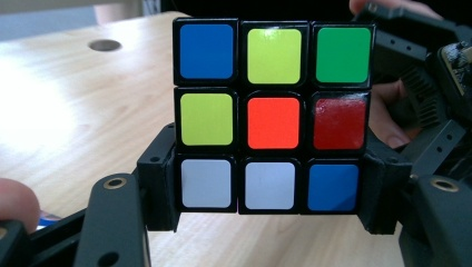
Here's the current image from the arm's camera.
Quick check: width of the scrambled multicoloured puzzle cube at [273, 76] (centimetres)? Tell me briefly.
Just about 5.8 centimeters.
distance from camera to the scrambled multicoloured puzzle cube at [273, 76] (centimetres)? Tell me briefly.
7.0 centimeters, roughly.
